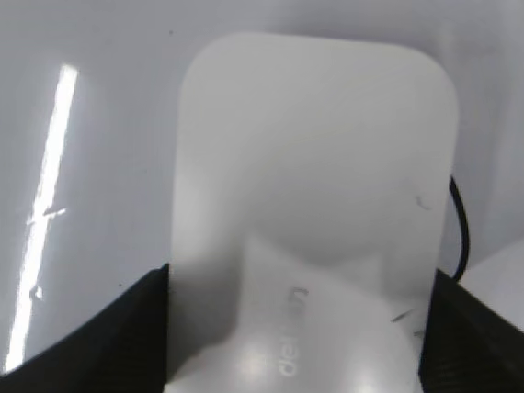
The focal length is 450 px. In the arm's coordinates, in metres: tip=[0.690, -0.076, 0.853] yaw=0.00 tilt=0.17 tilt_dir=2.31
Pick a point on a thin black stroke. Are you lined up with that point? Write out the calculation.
Thin black stroke: pixel (464, 233)
Where the gripper would land: (291, 298)
Error right in the image: about 0.047 m
Error up in the image: about 0.015 m
Image right, in the arm's axes = (cos(yaw), sin(yaw)) = (cos(0.00), sin(0.00)) = (1.000, 0.000)
Image up, in the arm's axes = (-sin(yaw), cos(yaw)) = (0.000, 1.000)
Move = error right * image right + error up * image up = 0.047 * (1.000, 0.000) + 0.015 * (0.000, 1.000) = (0.047, 0.015) m
New position = tip + move = (0.690, -0.076) + (0.047, 0.015) = (0.737, -0.061) m
Distance to move = sqrt(0.047^2 + 0.015^2) = 0.049 m
Lined up (within 0.02 m)? 0.049 >= 0.02, so no
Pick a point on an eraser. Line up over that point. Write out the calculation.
Eraser: pixel (309, 230)
Where the gripper would land: (291, 298)
Error right in the image: about 0.005 m
Error up in the image: about 0.025 m
Image right, in the arm's axes = (cos(yaw), sin(yaw)) = (cos(0.00), sin(0.00)) = (1.000, 0.000)
Image up, in the arm's axes = (-sin(yaw), cos(yaw)) = (0.000, 1.000)
Move = error right * image right + error up * image up = 0.005 * (1.000, 0.000) + 0.025 * (0.000, 1.000) = (0.005, 0.025) m
New position = tip + move = (0.690, -0.076) + (0.005, 0.025) = (0.695, -0.051) m
Distance to move = sqrt(0.005^2 + 0.025^2) = 0.025 m
Already lined up (within 0.02 m)? 0.025 >= 0.02, so no
